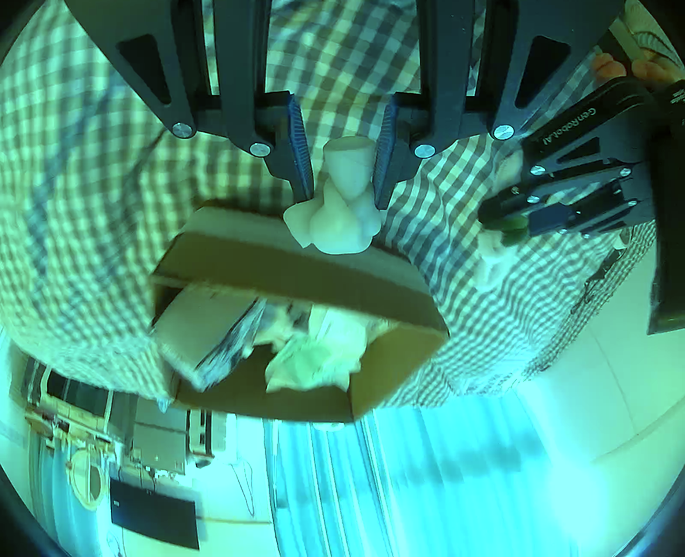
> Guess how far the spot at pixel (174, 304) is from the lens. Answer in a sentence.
The camera sees the spot at pixel (174, 304) at a depth of 14.7 cm.
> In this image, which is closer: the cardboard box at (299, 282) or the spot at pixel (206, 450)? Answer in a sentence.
Of the cardboard box at (299, 282) and the spot at pixel (206, 450), the shallower in depth is the cardboard box at (299, 282).
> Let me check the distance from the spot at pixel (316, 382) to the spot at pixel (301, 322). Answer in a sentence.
As the crow flies, the spot at pixel (316, 382) to the spot at pixel (301, 322) is 8.4 cm.
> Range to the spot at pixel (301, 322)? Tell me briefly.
The depth of the spot at pixel (301, 322) is 22.1 cm.
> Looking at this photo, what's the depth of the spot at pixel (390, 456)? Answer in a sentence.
In camera coordinates, the spot at pixel (390, 456) has a depth of 164.0 cm.
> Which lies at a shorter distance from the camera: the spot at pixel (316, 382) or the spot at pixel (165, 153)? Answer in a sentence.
Of the spot at pixel (165, 153) and the spot at pixel (316, 382), the one nearer the lens is the spot at pixel (165, 153).
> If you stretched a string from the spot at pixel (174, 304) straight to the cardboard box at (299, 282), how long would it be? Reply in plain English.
Straight-line distance, the spot at pixel (174, 304) to the cardboard box at (299, 282): 8.6 cm.
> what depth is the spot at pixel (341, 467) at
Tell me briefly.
The depth of the spot at pixel (341, 467) is 172.0 cm.
